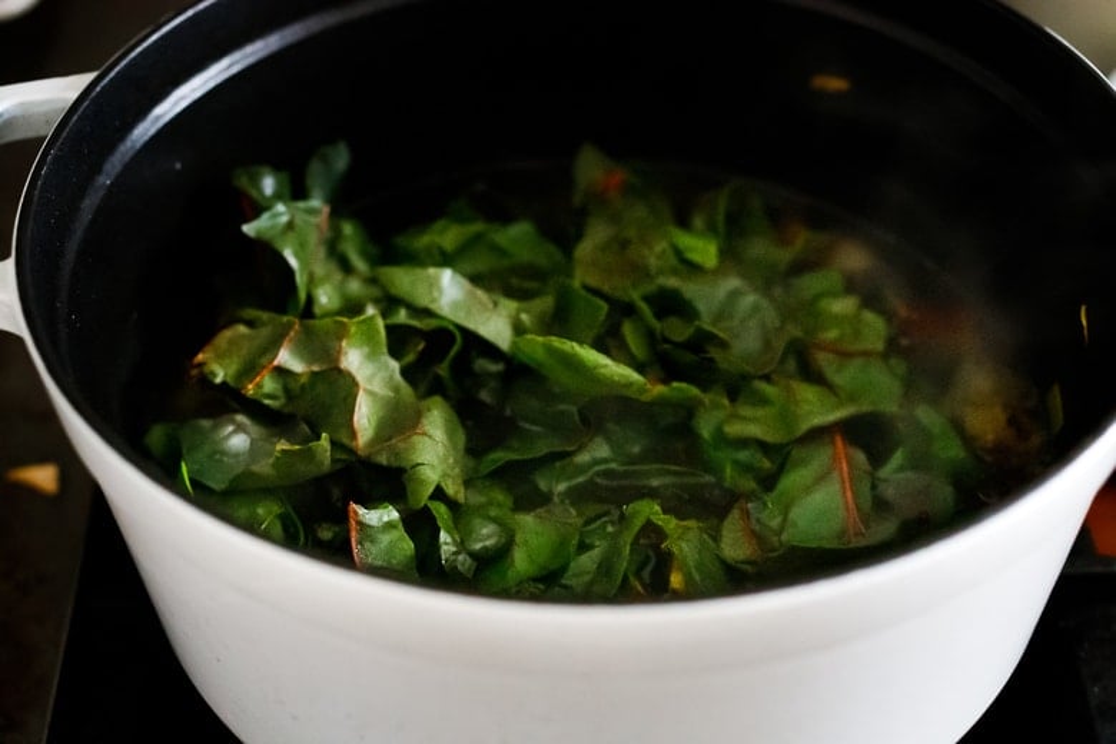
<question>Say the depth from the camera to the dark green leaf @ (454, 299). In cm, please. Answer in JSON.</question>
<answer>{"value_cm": 45.1}</answer>
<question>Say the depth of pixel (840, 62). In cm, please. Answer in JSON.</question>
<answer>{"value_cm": 47.8}</answer>
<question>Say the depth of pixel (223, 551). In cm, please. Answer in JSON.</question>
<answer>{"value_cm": 33.4}</answer>
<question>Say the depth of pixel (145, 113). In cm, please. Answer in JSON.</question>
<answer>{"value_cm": 42.8}</answer>
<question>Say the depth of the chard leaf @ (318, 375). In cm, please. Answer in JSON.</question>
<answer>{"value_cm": 43.0}</answer>
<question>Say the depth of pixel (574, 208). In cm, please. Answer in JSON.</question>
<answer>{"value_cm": 50.7}</answer>
